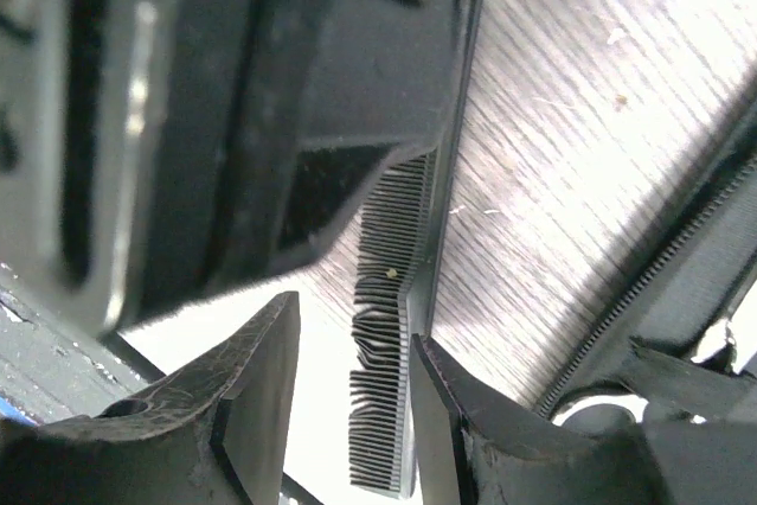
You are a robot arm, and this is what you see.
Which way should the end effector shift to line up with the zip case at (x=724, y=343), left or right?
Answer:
Right.
